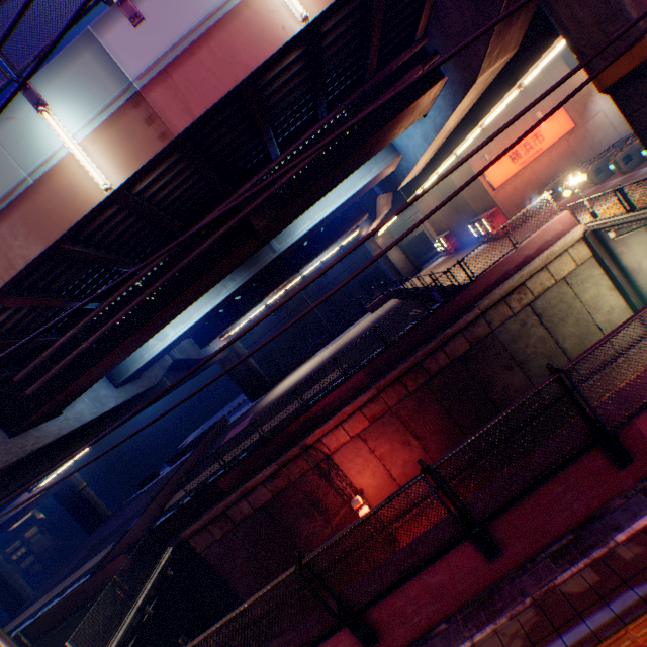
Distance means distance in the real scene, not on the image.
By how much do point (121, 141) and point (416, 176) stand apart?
51.7 ft

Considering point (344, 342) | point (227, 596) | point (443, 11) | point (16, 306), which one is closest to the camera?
point (16, 306)

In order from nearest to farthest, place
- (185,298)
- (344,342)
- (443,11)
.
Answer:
(443,11)
(185,298)
(344,342)

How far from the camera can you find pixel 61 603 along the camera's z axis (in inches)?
656

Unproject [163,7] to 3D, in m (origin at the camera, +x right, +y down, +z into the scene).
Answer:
(-3.06, -6.02, 6.17)

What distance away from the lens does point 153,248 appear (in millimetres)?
9961

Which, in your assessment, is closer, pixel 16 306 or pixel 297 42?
pixel 297 42

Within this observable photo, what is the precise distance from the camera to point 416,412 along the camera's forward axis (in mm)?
15609

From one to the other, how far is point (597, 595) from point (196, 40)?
10.9 metres

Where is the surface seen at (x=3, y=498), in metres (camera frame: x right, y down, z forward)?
(-10.57, 5.79, 10.69)

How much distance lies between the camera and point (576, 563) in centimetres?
449

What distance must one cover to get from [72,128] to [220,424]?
34890mm

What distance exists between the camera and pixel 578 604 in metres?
4.12

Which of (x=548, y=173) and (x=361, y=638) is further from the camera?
(x=548, y=173)

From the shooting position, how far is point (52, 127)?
6.34 meters

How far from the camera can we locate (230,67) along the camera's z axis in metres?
6.30

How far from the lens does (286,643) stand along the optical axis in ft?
17.4

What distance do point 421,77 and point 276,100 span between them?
6.73 m

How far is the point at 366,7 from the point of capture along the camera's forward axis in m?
7.36

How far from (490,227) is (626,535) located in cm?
2344

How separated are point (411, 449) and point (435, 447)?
1.14 m

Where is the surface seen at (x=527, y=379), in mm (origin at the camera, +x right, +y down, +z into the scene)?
(9740, 2683, 15469)

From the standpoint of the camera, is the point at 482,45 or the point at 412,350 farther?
the point at 412,350
